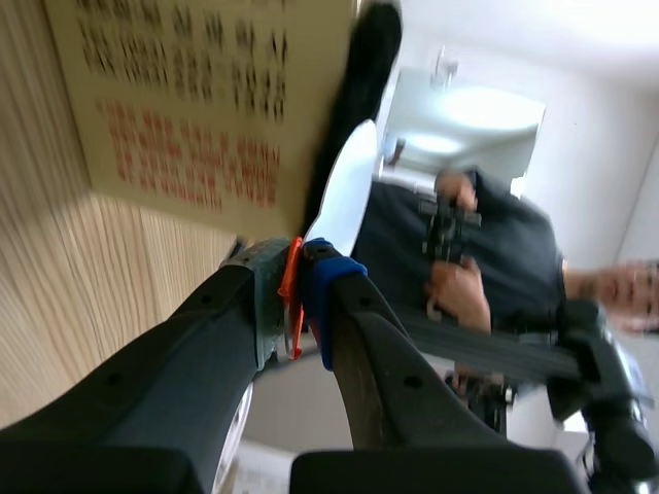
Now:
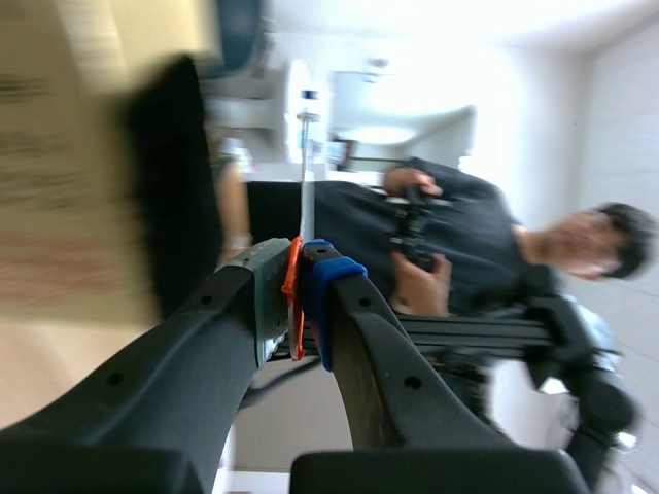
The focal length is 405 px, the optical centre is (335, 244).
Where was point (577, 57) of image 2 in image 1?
[658, 97]
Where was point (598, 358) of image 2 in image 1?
[628, 405]
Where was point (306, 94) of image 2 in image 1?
hidden
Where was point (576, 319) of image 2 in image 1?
[612, 359]
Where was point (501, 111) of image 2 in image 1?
[565, 140]
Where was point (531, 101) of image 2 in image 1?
[599, 135]
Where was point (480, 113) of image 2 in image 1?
[542, 138]
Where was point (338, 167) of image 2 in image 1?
[387, 164]
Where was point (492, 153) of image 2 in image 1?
[546, 180]
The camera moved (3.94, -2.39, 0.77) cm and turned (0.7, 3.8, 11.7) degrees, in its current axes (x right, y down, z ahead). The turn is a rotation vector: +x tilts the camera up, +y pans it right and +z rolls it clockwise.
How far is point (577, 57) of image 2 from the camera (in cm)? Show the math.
Match in image 1: (658, 97)
Lens distortion: small
Corrected for the turn = (658, 97) rotated by (-0.7, -3.8, -11.7) degrees = (581, 53)
Parallax in x = 581 - 577 = 4 px, too small to triangulate
Depth by eye ≈ 243.0 cm
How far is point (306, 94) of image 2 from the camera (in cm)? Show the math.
Match in image 1: hidden, so can't triangulate
Depth by eye ≈ 244.0 cm
